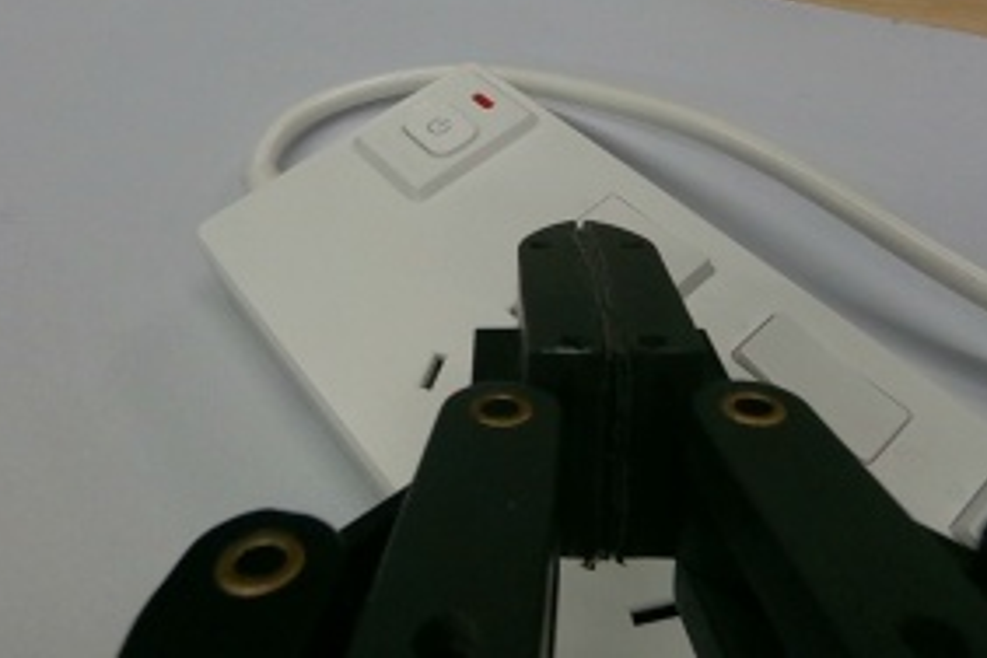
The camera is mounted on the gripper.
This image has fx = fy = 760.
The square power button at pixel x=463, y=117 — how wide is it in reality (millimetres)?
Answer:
approx. 39 millimetres
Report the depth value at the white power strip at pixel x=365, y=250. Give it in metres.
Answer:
approx. 0.168 metres
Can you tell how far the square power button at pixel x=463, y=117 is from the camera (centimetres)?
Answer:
approx. 18.7 centimetres
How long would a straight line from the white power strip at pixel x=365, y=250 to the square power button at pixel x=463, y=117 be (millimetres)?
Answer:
approx. 43 millimetres
